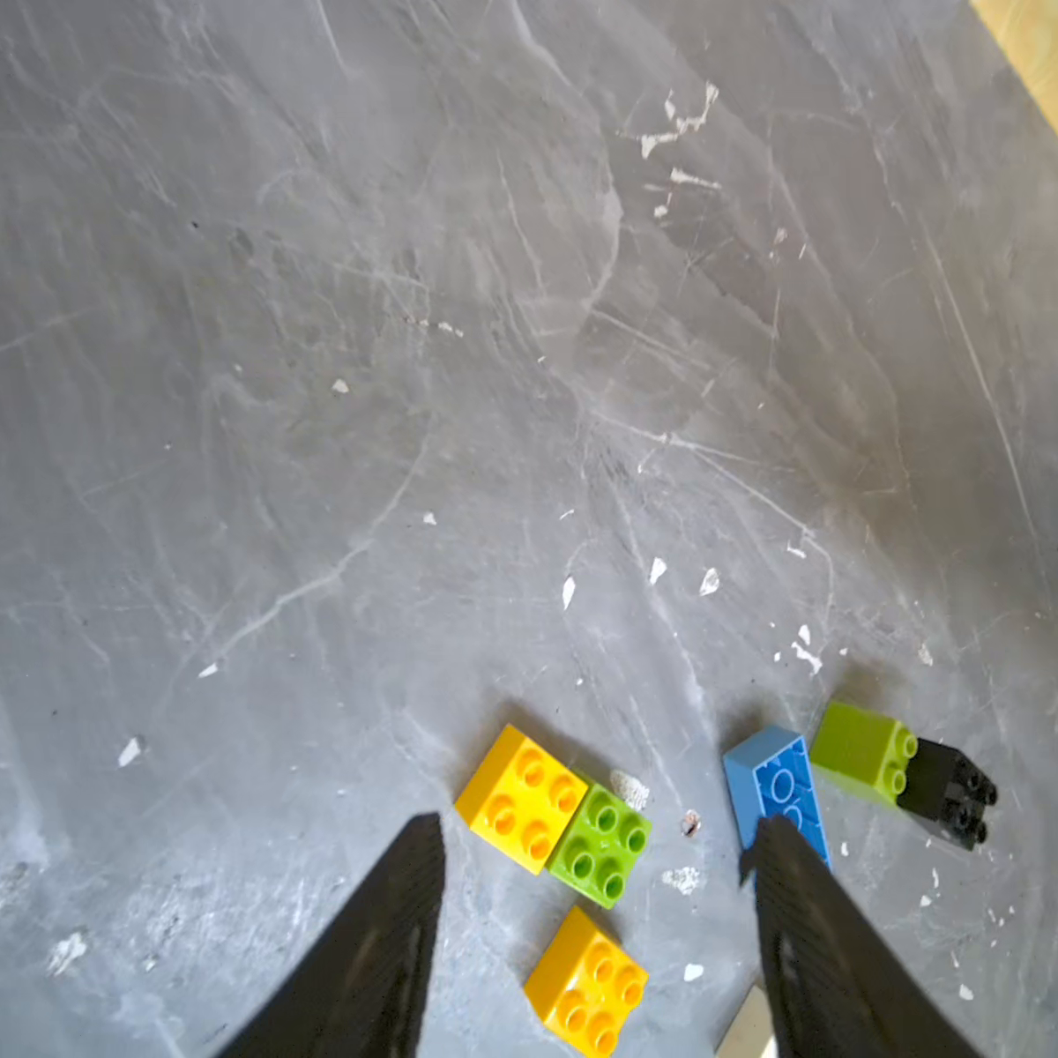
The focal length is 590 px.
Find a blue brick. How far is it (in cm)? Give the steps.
Pixel: (771, 784)
Opposite edges: (734, 812), (814, 794)
Size in pixels = sqrt((814 - 734)^2 + (812 - 794)^2) = 82 px
Actual size: about 3.6 cm
Distance from the camera = focal length * actual size / size in pixels = 590 * 3.6 / 82 = 25.9 cm
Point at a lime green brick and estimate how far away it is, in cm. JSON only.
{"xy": [864, 747], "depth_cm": 27.4}
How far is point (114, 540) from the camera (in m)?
0.164
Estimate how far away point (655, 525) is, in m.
0.254
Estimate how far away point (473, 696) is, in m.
0.213
